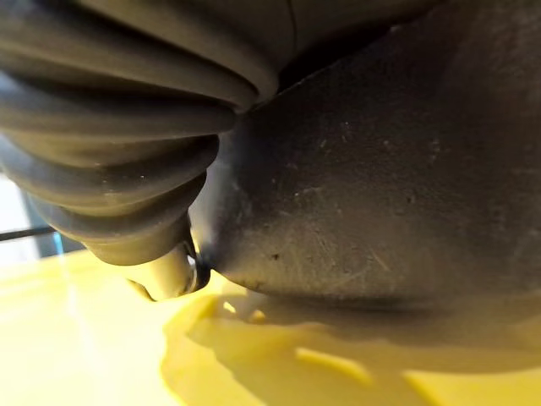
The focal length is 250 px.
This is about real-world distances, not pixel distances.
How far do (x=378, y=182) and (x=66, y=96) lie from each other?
0.077 metres

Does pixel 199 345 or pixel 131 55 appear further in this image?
pixel 199 345

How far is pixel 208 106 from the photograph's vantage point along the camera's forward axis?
0.205 ft

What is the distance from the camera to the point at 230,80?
6.1 cm

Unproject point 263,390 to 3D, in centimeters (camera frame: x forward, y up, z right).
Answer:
(6.8, -4.8, 0.0)

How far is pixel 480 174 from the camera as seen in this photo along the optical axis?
0.214ft

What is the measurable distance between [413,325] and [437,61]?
7.3 centimetres

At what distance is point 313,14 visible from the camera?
5.7 centimetres

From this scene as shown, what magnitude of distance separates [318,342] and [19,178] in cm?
9.2

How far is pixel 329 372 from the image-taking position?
7.0cm

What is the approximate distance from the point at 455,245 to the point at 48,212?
4.30 inches

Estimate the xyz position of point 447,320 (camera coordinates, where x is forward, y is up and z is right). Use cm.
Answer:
(7.0, -3.0, 5.0)

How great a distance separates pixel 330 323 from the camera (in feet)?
0.281

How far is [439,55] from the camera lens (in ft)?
0.217

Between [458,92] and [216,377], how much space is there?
105mm

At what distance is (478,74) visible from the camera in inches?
2.46

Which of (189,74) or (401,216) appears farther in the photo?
(401,216)

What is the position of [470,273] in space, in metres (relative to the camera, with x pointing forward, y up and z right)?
(0.066, -0.016, 0.054)

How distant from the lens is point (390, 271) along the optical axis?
7.7cm

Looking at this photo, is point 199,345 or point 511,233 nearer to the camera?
point 511,233

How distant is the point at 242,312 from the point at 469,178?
8.5cm
